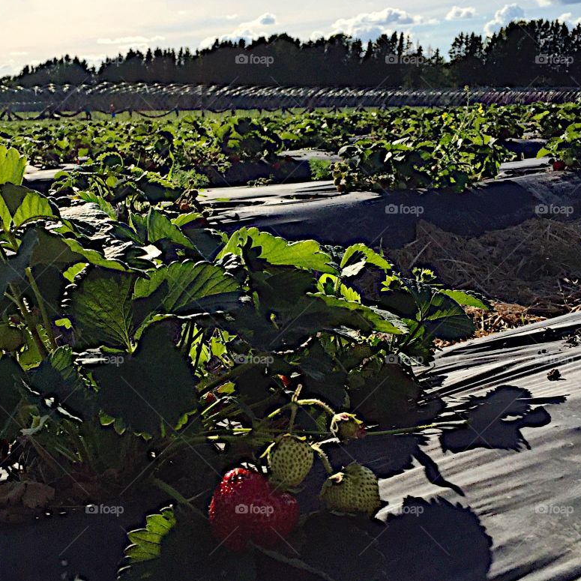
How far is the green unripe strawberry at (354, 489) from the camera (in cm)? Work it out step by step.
Opposite edges: (320, 492), (380, 492)
True size ≈ 2.8 cm
Size in pixels = 380 - 320 = 60 px
Focal length ≈ 870 px
Depth = focal length × true size / size in pixels = 870 × 2.8 / 60 = 40.6 cm
